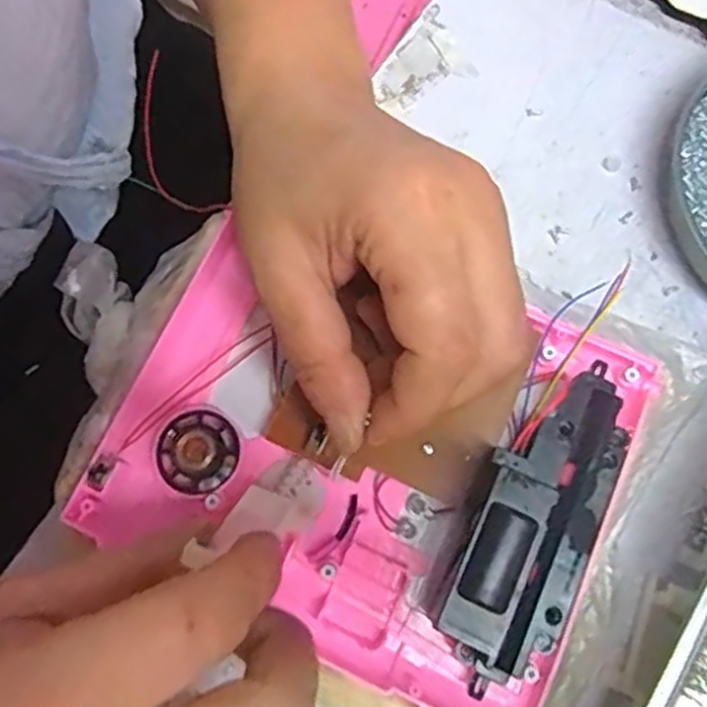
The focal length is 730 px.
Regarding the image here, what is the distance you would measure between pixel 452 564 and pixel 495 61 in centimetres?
21.8

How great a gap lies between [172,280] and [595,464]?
16.2 cm

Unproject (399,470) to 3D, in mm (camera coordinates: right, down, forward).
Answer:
(16, 40, 254)

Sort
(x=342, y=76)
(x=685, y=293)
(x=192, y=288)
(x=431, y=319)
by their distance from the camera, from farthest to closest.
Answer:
(x=685, y=293) → (x=192, y=288) → (x=342, y=76) → (x=431, y=319)

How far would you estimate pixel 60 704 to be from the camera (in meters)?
0.149

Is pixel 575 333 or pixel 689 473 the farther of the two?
pixel 689 473

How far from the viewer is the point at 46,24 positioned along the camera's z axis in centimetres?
24.2

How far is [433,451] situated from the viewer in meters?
0.250

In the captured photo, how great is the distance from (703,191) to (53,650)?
0.285 m

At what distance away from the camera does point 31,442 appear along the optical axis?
14.38 inches

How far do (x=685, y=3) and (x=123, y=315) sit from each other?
283 mm

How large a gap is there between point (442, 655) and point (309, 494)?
0.218ft

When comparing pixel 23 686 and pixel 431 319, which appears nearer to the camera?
pixel 23 686

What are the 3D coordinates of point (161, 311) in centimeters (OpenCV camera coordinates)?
(-7.0, -1.5, 27.1)

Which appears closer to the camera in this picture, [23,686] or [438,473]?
[23,686]

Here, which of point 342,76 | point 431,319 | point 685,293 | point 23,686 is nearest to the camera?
point 23,686

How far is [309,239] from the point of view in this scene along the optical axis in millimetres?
211

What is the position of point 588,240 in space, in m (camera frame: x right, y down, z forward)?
(0.100, -0.048, 0.308)

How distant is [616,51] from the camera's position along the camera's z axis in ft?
1.064

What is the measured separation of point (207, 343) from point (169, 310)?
0.061 feet

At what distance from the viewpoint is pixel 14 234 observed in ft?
0.880

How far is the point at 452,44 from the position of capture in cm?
32.8

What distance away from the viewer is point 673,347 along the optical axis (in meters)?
0.261
